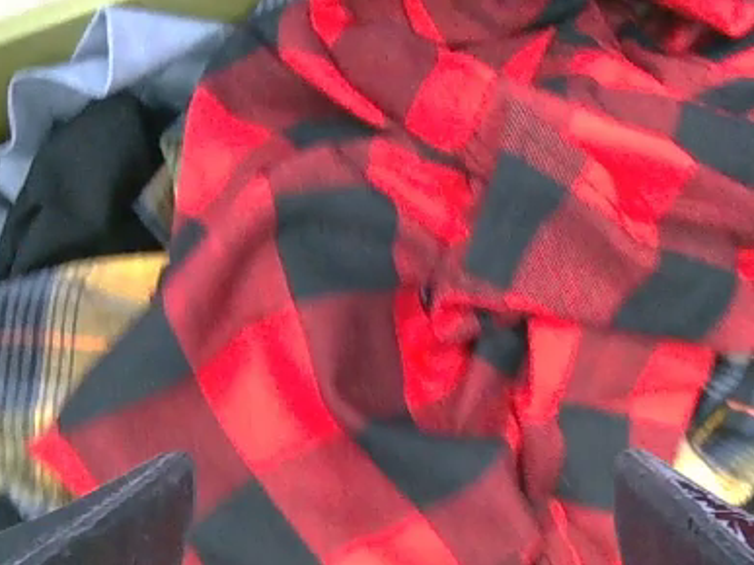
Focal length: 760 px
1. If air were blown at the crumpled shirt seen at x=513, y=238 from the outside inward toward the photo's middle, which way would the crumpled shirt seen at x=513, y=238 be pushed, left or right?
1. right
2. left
2
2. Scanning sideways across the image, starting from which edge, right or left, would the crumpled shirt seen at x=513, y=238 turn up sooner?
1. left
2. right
2
